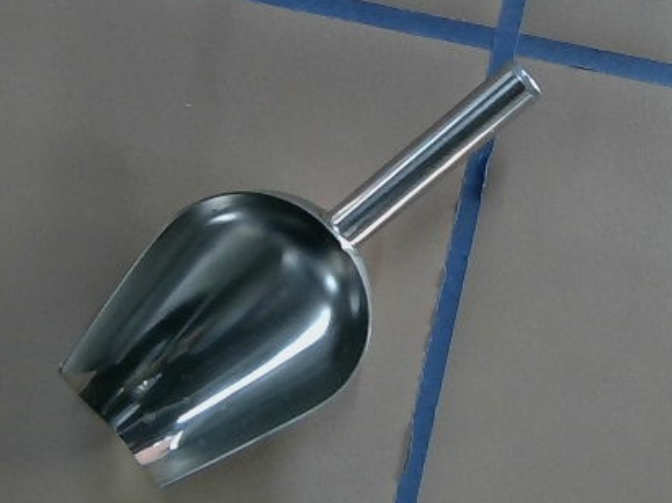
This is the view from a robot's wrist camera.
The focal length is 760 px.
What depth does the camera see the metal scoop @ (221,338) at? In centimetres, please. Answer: around 32.3 cm
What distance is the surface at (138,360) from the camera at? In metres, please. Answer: around 0.334 m
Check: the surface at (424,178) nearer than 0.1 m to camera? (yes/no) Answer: no
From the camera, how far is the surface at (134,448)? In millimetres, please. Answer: around 348 mm
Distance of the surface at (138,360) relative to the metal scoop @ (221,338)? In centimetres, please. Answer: around 4.0 cm
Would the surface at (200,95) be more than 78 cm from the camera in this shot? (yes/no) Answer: no
